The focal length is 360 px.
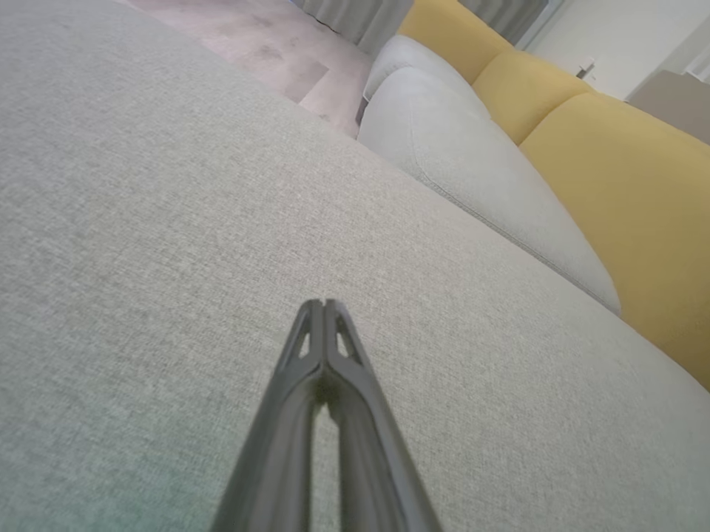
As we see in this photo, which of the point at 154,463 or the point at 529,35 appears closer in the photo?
the point at 154,463

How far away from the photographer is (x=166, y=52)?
29.4cm

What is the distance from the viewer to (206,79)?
0.293m

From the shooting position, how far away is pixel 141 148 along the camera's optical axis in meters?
0.185

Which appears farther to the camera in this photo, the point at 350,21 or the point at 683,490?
the point at 350,21

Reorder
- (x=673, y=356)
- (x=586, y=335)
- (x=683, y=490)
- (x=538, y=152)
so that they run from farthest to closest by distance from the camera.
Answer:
1. (x=538, y=152)
2. (x=673, y=356)
3. (x=586, y=335)
4. (x=683, y=490)

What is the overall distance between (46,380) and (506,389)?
0.224 meters

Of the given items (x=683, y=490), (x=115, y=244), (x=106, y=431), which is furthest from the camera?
(x=683, y=490)

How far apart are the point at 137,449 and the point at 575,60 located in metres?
2.806

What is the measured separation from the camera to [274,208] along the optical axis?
0.211 metres

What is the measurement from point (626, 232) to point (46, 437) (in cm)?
110.9

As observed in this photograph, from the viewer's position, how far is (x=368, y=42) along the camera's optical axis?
325.1 centimetres

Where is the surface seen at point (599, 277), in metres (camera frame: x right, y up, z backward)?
(0.476, -0.023, -0.741)

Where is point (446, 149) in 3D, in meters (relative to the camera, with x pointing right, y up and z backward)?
(0.171, 0.220, -0.711)

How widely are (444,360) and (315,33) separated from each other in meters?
2.995

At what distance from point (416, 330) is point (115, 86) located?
0.238 m

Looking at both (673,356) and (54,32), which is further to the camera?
(673,356)

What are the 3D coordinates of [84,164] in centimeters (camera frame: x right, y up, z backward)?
(-12.7, 4.8, -15.8)

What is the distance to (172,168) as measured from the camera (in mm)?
187

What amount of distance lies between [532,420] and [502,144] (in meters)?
1.027

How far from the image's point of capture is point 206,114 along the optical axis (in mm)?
247

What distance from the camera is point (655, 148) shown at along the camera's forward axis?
3.221ft

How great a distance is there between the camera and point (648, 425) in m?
0.297
